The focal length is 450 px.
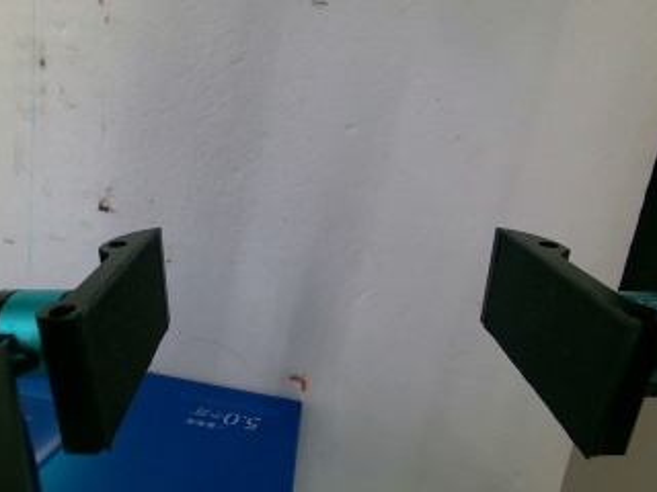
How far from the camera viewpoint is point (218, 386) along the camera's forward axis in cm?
23.2

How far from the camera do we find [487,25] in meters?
0.206

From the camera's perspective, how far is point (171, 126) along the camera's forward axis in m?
0.211

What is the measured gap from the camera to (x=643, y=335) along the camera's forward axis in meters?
0.069

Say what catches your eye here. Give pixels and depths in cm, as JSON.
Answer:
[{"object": "blue carton", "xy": [202, 425], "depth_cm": 19.8}]

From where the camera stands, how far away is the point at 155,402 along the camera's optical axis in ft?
0.686

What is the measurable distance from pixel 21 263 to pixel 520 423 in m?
0.277

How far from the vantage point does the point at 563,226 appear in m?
0.223

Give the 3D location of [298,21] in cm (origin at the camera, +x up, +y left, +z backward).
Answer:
(10.3, 1.4, -20.4)

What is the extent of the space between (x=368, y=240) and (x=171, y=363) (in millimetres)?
124

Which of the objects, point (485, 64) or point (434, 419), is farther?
point (434, 419)

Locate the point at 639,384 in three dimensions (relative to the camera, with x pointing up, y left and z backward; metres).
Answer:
(-0.021, -0.047, -0.072)

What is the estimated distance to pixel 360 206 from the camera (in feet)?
0.720

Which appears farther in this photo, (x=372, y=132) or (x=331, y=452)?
(x=331, y=452)

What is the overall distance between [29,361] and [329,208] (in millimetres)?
162

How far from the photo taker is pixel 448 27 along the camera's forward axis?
0.206m

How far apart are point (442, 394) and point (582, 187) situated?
122mm

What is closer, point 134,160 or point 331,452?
point 134,160
